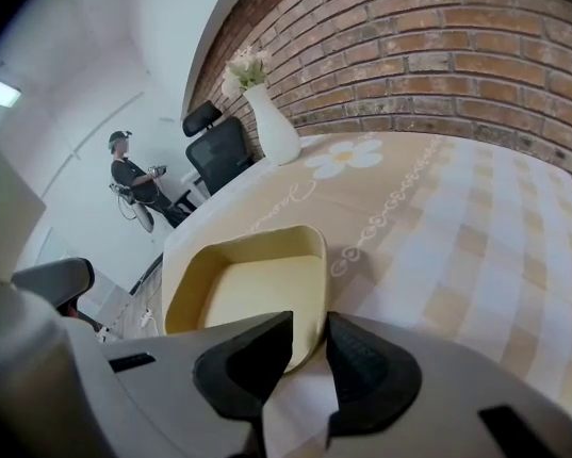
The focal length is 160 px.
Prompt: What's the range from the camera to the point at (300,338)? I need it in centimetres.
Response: That's 11.6 cm.

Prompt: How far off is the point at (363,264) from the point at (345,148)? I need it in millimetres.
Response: About 303 mm, straight-line.

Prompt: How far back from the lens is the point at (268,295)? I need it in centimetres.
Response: The depth is 14.8 cm.

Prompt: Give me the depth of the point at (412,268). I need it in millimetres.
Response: Roughly 108 mm from the viewpoint.

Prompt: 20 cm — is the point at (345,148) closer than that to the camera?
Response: No

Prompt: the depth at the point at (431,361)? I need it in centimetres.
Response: 5.9 cm from the camera.

